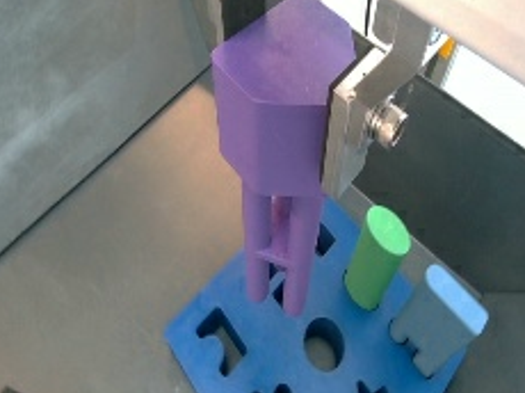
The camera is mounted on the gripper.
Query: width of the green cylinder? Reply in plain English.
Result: The breadth of the green cylinder is about 1.5in.
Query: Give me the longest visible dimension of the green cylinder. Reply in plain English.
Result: Physically, the green cylinder is about 3.8in in length.
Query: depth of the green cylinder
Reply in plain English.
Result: The photo places the green cylinder at a depth of 12.3in.
